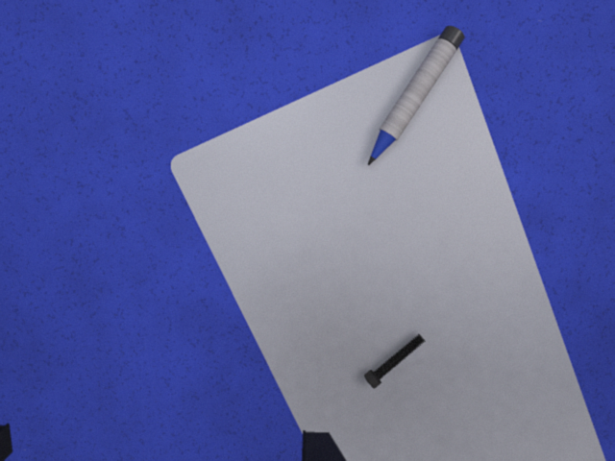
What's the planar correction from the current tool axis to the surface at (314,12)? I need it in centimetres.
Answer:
The horizontal and vertical correction to target the surface at (314,12) is 3.7 centimetres right and 18.1 centimetres up.
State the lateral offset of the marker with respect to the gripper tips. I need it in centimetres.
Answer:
I need to move sideways to line up with the marker, and the move is 12.1 centimetres right.
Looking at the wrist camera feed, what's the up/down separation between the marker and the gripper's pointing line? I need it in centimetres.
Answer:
Seen from the wrist camera, the marker sits off the gripper axis vertically, at 11.7 centimetres up.
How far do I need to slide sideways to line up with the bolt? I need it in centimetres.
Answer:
The lateral offset of the bolt from the gripper fingertips is 11.1 centimetres right.
